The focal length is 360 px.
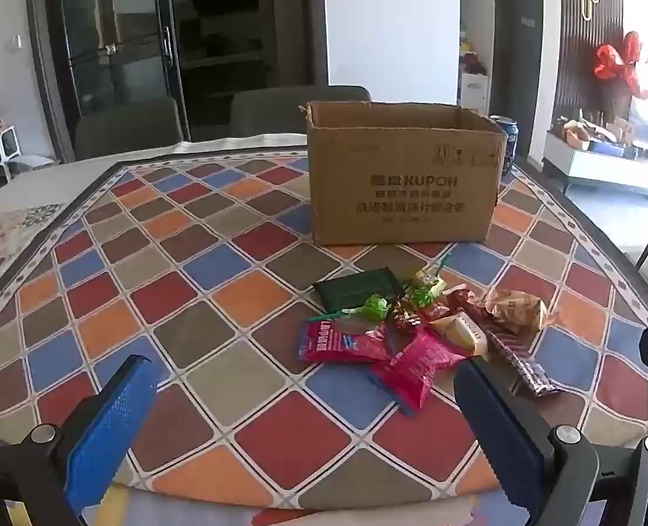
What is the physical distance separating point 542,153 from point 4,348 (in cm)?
311.2

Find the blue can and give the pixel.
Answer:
[512,136]

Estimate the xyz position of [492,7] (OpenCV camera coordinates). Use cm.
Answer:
(170.1, -247.7, 260.1)

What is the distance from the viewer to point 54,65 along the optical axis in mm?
1327

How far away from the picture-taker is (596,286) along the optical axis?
366mm

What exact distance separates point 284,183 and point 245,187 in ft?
0.23

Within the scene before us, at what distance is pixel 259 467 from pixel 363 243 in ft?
0.95

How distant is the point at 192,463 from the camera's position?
0.741ft

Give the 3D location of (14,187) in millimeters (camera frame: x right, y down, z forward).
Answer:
(-904, -219, 755)

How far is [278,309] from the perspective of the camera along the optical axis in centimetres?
36.2

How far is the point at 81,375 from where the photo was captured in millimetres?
285

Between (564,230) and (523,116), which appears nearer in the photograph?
(564,230)

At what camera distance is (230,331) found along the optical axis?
0.34 meters

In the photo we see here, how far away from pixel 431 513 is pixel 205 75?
9.070ft

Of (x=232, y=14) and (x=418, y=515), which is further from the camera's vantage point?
(x=232, y=14)

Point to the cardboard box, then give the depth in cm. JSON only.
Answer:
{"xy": [404, 174], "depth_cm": 38.2}

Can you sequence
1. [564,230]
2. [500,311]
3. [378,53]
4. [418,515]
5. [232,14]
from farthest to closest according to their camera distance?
1. [232,14]
2. [378,53]
3. [564,230]
4. [500,311]
5. [418,515]

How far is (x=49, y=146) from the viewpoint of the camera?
154.1 centimetres

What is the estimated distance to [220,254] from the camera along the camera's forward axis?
17.35 inches
